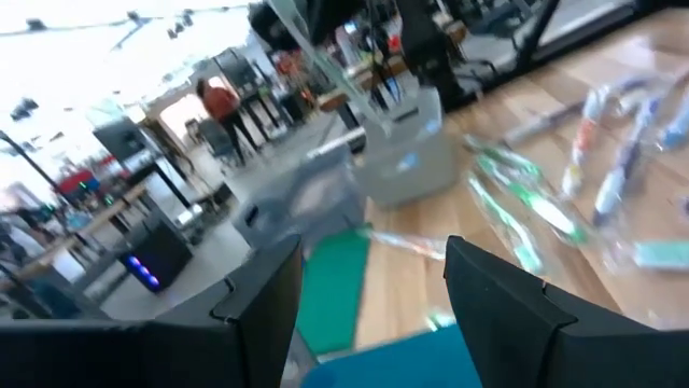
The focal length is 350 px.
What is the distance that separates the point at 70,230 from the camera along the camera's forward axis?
3086 millimetres

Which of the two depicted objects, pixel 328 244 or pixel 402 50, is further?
pixel 402 50

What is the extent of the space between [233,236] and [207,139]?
1920mm

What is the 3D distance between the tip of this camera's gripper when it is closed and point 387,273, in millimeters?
288

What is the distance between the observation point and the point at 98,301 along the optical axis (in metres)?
3.170

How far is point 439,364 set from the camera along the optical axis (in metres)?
0.210

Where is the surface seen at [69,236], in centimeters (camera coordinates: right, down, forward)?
(-240.2, 34.0, 297.9)

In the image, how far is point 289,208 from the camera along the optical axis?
71.5 centimetres

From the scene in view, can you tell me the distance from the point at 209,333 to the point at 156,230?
386.4 cm

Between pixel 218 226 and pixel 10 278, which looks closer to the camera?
pixel 10 278

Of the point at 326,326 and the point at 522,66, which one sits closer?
the point at 326,326

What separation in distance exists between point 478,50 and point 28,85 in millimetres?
4489

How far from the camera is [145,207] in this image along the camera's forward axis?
3.826 meters

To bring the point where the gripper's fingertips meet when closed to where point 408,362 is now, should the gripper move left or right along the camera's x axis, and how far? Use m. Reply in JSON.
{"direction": "right", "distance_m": 0.028}

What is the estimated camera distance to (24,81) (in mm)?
3414

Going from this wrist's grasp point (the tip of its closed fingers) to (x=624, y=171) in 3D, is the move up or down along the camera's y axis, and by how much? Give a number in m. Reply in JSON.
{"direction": "up", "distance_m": 0.043}

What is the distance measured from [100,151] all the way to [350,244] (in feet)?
14.245

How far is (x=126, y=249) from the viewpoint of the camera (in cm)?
316.7

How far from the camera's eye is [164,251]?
3.411 meters

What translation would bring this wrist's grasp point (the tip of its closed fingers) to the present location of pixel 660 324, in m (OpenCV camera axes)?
(0.181, 0.059, 0.101)

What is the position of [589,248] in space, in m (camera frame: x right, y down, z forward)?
(0.196, 0.041, 0.279)

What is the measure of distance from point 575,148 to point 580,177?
0.180ft

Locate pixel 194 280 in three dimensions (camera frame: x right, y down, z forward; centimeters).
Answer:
(-138.3, 75.5, 313.8)

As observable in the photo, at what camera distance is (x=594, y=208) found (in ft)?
1.012

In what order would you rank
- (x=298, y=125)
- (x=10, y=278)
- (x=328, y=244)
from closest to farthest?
1. (x=328, y=244)
2. (x=10, y=278)
3. (x=298, y=125)

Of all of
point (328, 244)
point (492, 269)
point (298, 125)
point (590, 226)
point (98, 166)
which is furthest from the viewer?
point (298, 125)

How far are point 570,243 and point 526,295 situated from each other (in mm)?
272
